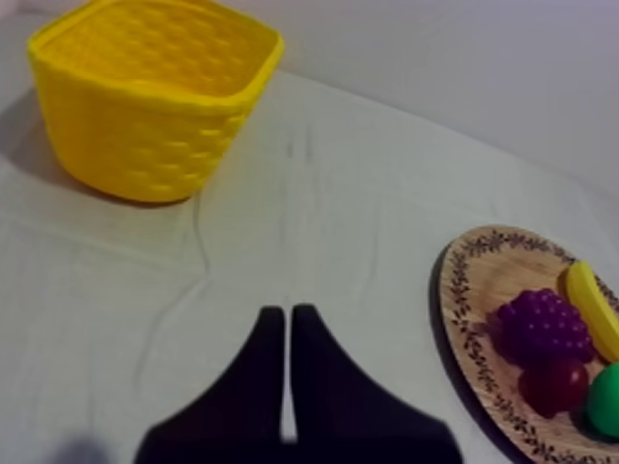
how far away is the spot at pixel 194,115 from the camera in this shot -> 31.9 centimetres
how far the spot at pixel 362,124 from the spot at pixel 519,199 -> 24.8 centimetres
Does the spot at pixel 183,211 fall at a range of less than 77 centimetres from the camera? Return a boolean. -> True
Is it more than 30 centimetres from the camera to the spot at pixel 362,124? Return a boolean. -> True
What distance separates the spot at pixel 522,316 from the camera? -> 39.1 centimetres
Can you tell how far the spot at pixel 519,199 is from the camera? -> 63.3 centimetres
